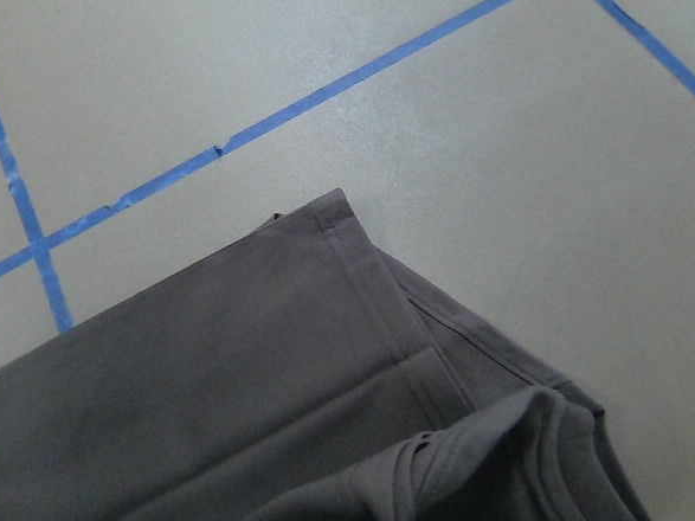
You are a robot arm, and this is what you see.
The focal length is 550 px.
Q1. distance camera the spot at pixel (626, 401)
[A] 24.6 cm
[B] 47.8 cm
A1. [A] 24.6 cm

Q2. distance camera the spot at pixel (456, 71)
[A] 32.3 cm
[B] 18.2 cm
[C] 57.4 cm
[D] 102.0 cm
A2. [A] 32.3 cm

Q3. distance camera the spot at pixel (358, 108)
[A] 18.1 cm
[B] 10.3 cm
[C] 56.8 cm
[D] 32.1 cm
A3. [D] 32.1 cm

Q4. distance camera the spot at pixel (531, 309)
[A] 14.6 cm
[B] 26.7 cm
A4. [B] 26.7 cm

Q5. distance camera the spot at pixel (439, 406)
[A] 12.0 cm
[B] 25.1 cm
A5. [B] 25.1 cm

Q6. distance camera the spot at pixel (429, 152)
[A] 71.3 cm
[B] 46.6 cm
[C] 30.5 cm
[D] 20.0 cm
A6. [C] 30.5 cm

